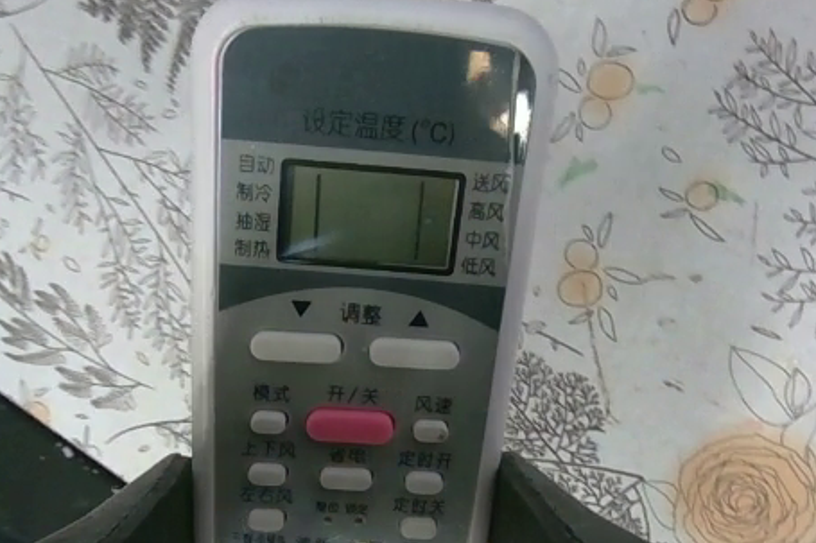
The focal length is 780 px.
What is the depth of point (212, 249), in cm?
11.8
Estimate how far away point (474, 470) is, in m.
0.130
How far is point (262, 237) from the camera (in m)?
0.117
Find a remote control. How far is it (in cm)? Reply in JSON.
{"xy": [373, 97], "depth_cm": 11.0}
